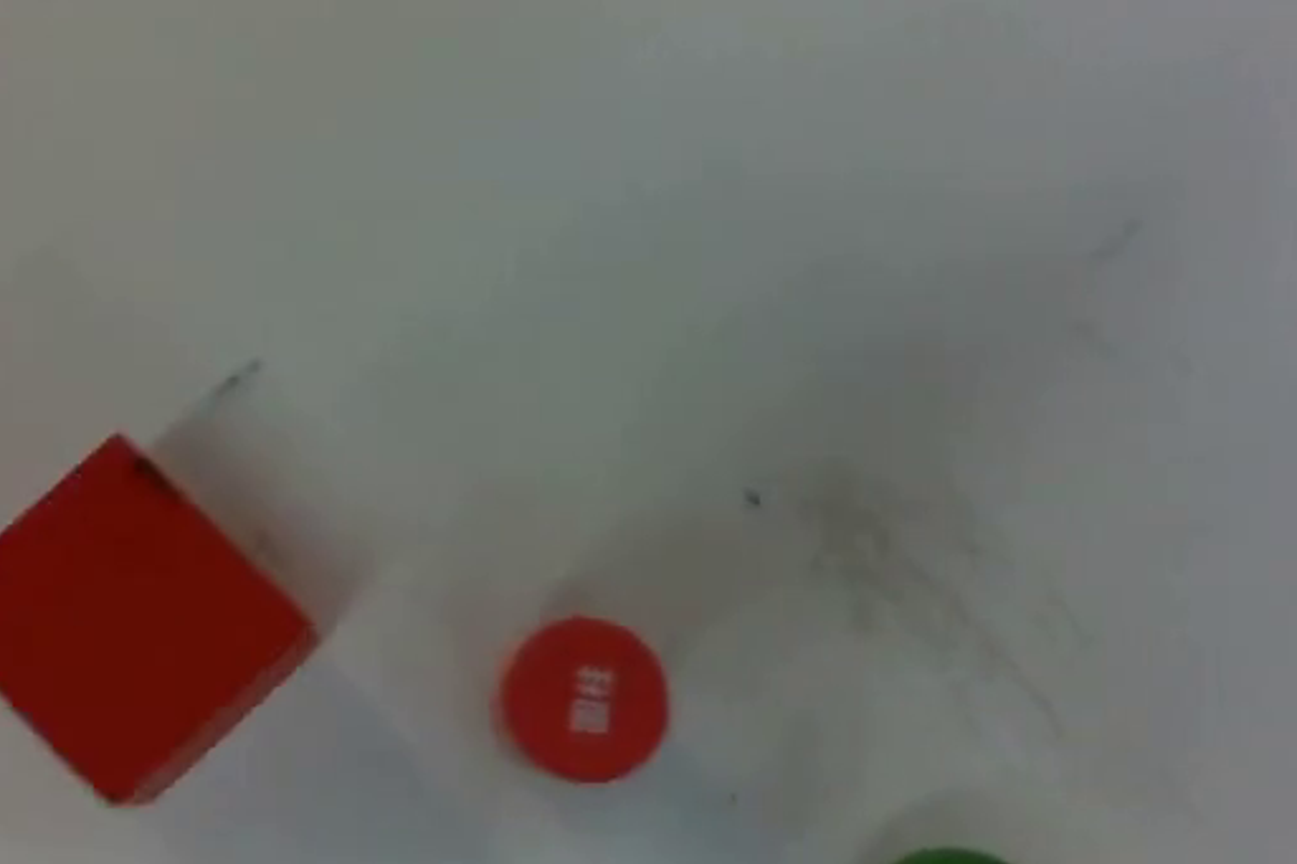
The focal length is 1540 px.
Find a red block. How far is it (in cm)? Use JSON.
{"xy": [112, 614], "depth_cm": 26.3}
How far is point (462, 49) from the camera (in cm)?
33.6
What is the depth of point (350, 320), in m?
0.33
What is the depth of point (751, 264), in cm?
33.5
